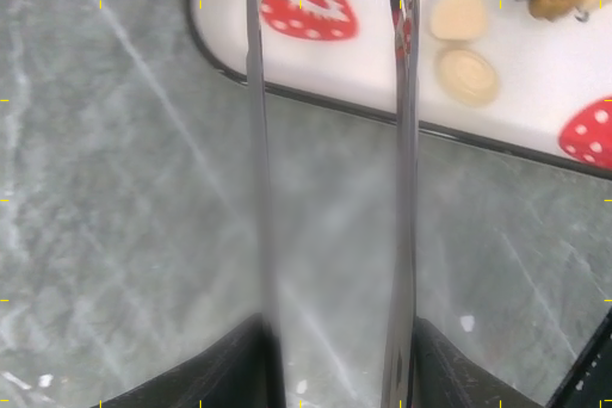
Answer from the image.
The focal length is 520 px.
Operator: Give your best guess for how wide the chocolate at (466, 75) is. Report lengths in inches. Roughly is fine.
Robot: Approximately 1in
